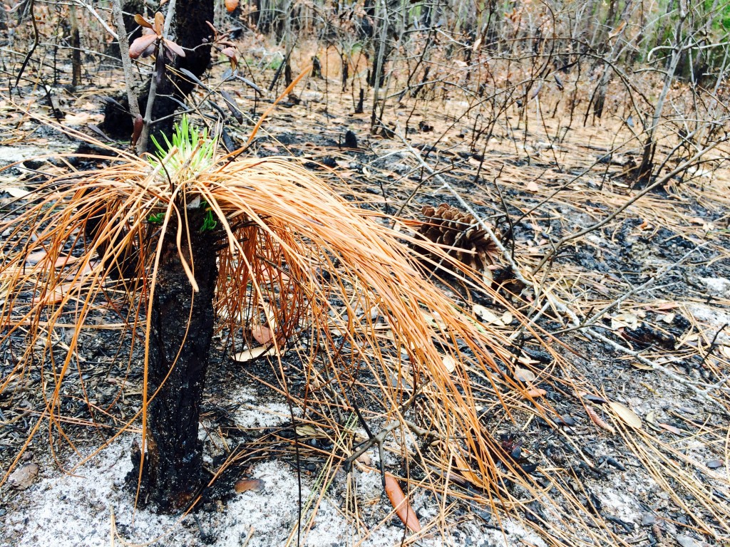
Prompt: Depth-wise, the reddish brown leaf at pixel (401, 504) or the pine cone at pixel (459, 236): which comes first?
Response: the reddish brown leaf

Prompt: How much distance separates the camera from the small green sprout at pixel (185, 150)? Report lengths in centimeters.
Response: 56.7 centimeters

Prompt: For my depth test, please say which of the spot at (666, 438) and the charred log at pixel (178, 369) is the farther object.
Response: the spot at (666, 438)

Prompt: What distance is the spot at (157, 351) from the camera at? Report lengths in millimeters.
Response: 587 millimeters

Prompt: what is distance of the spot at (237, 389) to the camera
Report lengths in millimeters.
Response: 777 millimeters

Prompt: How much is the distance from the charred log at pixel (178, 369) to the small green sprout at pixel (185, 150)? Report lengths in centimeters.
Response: 20.0 centimeters

